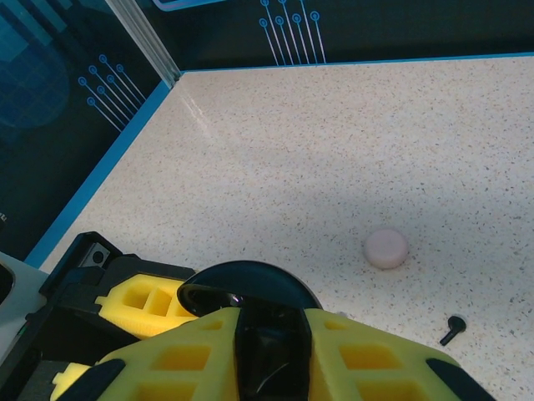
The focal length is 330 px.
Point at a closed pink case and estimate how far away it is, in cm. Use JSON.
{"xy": [385, 248], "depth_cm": 38.4}
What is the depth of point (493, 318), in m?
0.320
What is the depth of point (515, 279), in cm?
33.1
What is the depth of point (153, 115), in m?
0.764
